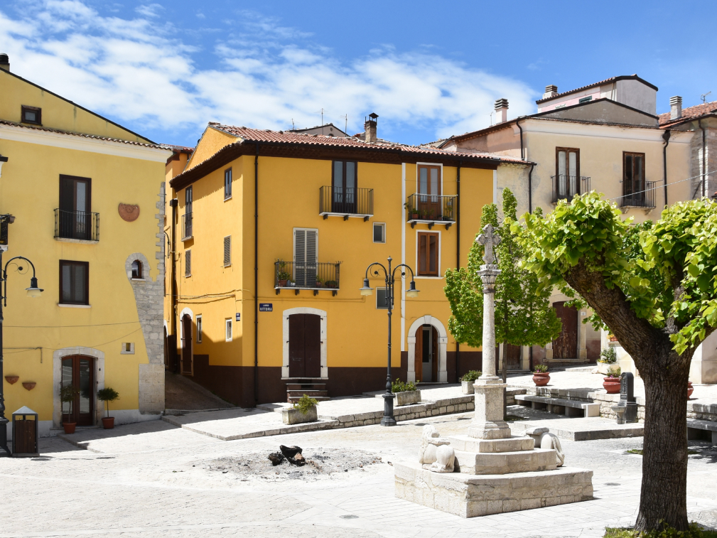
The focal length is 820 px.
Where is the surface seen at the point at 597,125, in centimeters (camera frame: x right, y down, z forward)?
(1006, -604, 3501)

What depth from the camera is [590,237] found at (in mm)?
9655

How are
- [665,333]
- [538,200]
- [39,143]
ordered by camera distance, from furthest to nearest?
[538,200], [39,143], [665,333]

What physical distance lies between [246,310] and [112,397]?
578 centimetres

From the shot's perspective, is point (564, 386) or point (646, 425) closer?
point (646, 425)

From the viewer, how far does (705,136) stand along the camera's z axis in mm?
35628

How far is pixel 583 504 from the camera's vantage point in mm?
12264

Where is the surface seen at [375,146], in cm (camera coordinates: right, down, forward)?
(63, -463, 3111)

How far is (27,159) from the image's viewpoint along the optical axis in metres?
25.1

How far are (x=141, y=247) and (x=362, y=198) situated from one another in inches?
337

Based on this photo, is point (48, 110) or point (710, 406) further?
point (48, 110)

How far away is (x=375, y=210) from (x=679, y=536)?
22.6m

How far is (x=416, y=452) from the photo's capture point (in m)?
18.4

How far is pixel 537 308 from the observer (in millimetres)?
24475

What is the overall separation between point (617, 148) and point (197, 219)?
711 inches

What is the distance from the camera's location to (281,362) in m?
29.6

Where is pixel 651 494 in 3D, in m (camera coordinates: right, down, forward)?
(3.40, 2.61, 9.69)

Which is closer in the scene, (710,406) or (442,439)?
(442,439)

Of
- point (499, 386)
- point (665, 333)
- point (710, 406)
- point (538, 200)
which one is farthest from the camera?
point (538, 200)

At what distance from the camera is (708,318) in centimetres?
904

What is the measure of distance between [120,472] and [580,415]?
506 inches

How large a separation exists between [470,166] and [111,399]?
53.3 feet

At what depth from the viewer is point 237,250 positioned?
29.6m
